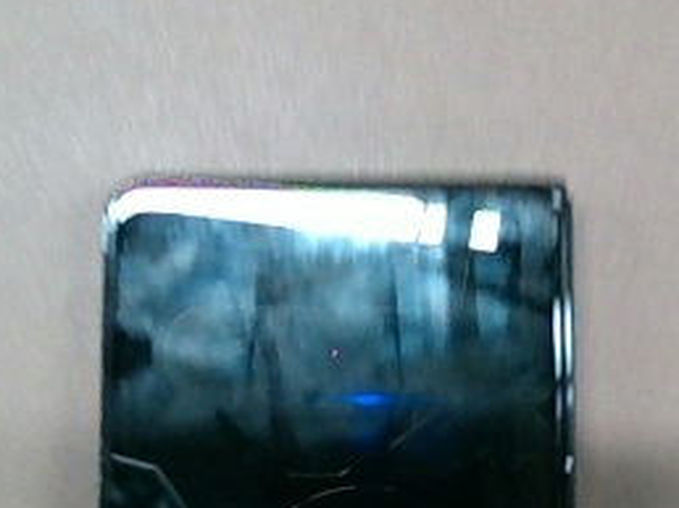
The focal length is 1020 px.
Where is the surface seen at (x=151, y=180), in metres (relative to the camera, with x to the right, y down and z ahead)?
(-0.029, -0.011, 0.161)

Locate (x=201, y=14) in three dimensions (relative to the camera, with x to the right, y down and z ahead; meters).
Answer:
(-0.022, -0.038, 0.166)

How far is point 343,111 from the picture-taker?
0.164m

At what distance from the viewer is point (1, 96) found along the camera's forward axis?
167 millimetres

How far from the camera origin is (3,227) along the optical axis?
0.166 m

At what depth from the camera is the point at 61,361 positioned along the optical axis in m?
0.164

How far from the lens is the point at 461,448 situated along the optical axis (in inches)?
5.97

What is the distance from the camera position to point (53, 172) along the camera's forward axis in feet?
0.544

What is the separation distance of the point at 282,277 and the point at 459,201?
2.9 centimetres

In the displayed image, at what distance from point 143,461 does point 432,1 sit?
0.085 metres

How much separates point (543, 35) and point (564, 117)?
1.4 cm

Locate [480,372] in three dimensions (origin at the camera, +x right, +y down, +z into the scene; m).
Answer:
(0.021, 0.018, 0.153)

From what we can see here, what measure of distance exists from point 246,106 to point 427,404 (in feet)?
0.181

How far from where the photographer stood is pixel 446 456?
0.498ft

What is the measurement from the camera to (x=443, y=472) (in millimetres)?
152

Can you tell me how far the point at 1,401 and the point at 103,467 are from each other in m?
0.023

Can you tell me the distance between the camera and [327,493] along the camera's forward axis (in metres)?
0.152

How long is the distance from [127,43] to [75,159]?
20 millimetres
